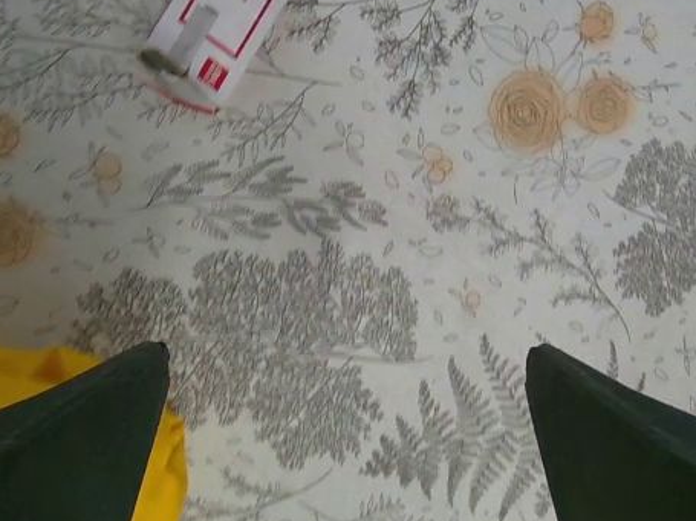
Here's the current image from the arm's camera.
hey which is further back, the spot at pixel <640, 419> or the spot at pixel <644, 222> spot at pixel <644, 222>
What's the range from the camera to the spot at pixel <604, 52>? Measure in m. 0.287
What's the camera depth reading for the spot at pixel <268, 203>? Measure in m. 0.263
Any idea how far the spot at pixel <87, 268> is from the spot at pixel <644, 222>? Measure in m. 0.266
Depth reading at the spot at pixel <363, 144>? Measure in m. 0.269
